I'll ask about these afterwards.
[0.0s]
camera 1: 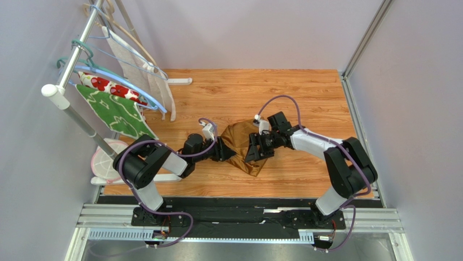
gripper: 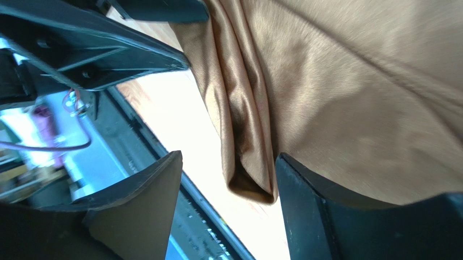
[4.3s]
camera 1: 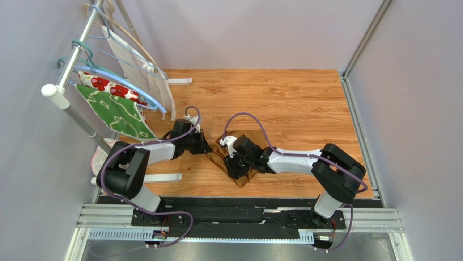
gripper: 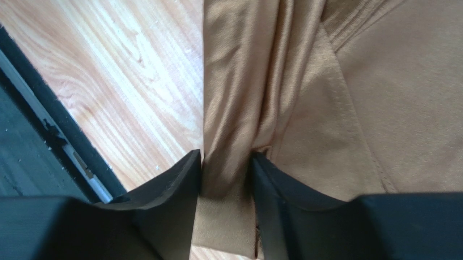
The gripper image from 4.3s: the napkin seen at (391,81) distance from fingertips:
101 mm
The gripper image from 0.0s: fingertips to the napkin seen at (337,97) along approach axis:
19 mm
